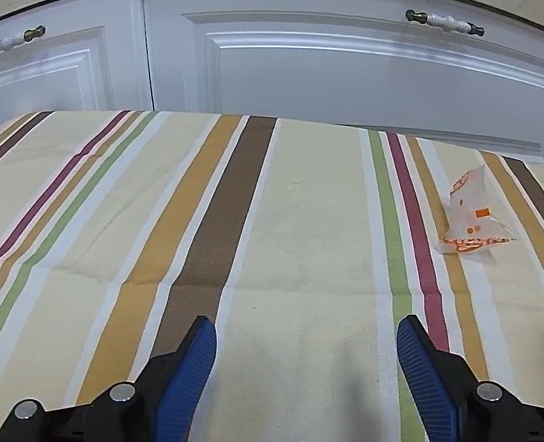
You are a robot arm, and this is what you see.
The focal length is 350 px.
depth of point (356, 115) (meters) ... 0.487
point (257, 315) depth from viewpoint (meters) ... 0.186
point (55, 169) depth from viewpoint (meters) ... 0.296
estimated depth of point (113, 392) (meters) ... 0.075
